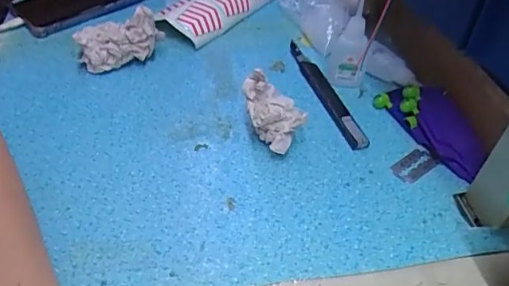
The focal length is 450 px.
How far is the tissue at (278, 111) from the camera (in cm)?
36.0
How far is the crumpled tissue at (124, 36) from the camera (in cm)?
44.4
